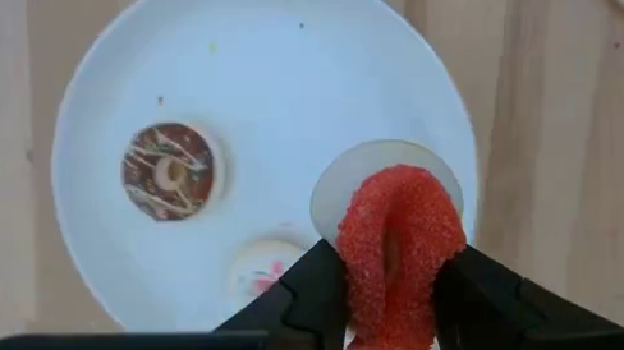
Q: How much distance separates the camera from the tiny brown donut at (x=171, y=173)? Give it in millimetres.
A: 201
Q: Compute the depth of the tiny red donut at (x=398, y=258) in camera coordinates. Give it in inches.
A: 3.6
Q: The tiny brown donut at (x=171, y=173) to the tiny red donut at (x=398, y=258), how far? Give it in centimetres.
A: 13.9
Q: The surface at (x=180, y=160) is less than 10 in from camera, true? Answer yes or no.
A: yes
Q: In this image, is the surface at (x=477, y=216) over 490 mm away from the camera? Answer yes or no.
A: no
